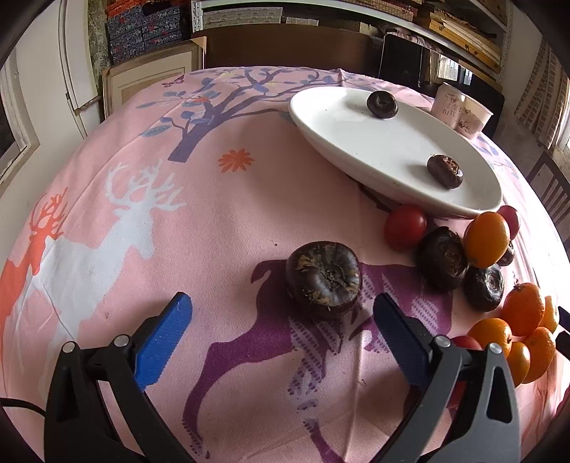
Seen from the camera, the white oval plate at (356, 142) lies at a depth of 205 mm.
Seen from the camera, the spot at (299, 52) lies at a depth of 785 mm.
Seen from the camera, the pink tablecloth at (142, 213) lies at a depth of 146 mm.
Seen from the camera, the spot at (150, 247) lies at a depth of 130 mm.
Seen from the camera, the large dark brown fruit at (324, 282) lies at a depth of 100 mm.
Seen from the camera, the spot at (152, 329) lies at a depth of 73 mm.
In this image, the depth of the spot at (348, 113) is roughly 254 mm.
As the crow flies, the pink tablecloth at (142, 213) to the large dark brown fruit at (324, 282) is 142 mm.
